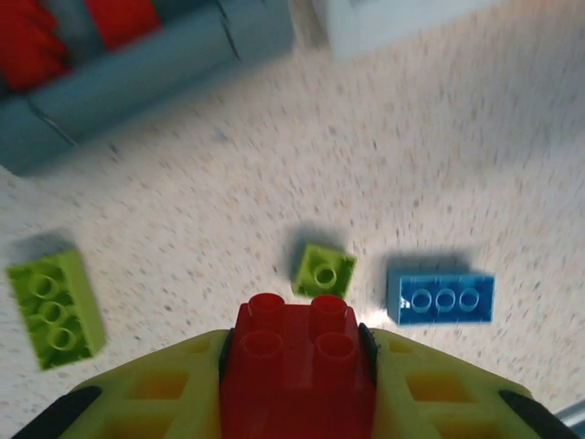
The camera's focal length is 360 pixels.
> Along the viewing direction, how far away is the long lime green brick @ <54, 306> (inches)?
8.0 in.
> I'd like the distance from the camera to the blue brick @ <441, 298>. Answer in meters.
0.227 m.
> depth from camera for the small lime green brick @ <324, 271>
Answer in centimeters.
21.7 cm.
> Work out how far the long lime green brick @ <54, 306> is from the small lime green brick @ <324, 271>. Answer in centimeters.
15.9 cm.
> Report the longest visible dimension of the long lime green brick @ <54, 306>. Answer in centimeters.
6.3 cm.
